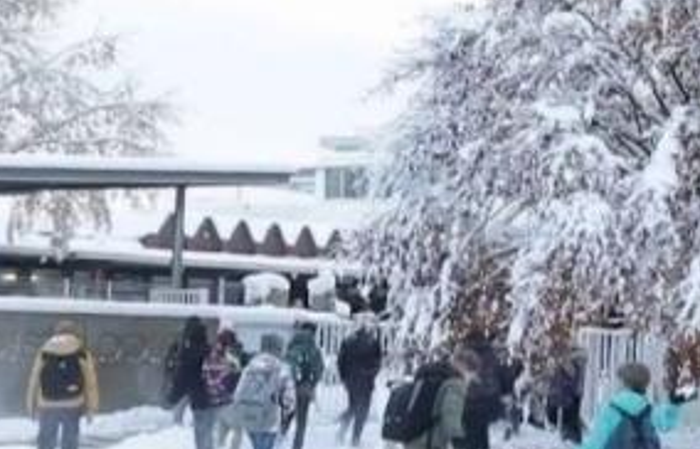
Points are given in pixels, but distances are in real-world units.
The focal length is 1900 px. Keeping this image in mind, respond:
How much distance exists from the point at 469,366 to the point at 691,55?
17.0 feet

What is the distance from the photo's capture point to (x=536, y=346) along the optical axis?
2206 centimetres

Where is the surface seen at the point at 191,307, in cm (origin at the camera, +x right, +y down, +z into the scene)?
(-225, 116, 2709)

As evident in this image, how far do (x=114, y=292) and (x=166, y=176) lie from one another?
3.93 m

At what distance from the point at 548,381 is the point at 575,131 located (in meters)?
3.72

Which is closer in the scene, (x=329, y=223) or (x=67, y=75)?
(x=67, y=75)

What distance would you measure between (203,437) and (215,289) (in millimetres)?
18885

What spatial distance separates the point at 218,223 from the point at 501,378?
38.9 m

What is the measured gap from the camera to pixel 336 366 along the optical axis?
1091 inches

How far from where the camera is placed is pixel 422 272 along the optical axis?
2484cm

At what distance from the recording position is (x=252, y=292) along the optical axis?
1323 inches

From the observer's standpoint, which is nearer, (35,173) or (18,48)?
(35,173)

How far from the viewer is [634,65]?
2340 centimetres

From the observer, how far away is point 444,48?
24523 mm

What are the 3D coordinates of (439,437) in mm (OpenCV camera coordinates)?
(677, 1596, 14338)

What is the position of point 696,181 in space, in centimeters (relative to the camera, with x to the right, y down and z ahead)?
(417, -52, 2273)

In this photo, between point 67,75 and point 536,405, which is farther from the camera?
point 67,75

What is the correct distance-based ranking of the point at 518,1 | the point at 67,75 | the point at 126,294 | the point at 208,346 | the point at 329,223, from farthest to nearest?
the point at 329,223
the point at 67,75
the point at 126,294
the point at 518,1
the point at 208,346

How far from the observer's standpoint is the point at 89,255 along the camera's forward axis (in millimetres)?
43539

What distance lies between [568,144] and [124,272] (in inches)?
1080

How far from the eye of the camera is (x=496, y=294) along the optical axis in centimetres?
2441

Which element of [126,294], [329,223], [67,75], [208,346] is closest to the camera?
[208,346]

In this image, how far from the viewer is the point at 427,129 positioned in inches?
985
